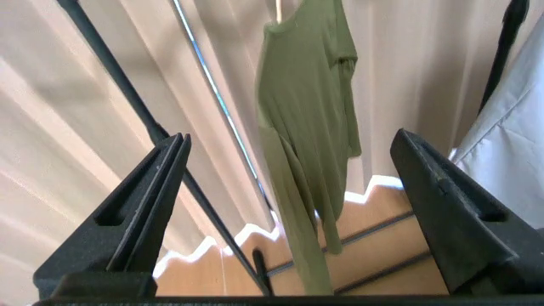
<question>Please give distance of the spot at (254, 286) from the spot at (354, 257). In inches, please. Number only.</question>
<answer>15.8</answer>
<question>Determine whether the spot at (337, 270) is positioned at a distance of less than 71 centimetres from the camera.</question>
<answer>no</answer>
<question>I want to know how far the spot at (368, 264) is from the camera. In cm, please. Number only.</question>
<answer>103.6</answer>
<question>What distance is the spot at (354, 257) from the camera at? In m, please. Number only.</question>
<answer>1.066</answer>
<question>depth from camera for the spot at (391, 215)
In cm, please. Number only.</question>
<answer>114.0</answer>
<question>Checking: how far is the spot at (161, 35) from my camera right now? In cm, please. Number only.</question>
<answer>61.7</answer>
